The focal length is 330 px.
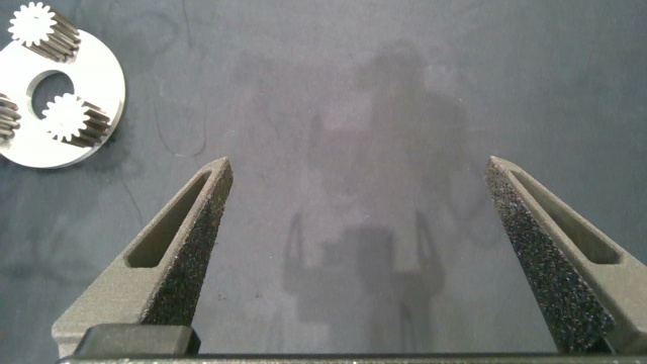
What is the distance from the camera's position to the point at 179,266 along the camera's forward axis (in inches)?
3.22

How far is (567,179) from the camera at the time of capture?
0.274 meters

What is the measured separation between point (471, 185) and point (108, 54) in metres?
0.360

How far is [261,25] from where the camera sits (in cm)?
31.5

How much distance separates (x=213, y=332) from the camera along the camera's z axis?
28.0cm

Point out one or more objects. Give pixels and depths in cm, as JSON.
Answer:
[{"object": "plate", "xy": [96, 75], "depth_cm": 31.2}]

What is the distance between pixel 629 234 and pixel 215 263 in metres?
0.345

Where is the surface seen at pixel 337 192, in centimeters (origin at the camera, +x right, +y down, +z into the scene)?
(0.8, 0.9, 28.8)

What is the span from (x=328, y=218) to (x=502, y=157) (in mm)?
159

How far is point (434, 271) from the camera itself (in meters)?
0.273

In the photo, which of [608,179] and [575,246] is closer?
[575,246]

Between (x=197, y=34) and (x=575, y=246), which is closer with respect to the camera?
(x=575, y=246)

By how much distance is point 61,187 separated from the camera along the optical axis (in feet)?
1.013

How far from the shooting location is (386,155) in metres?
0.289

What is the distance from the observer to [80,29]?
33.0 centimetres

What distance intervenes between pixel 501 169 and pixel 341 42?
0.767 ft

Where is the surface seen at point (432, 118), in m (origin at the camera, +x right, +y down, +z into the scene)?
(0.092, -0.056, 0.290)

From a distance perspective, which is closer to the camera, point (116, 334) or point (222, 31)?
point (116, 334)
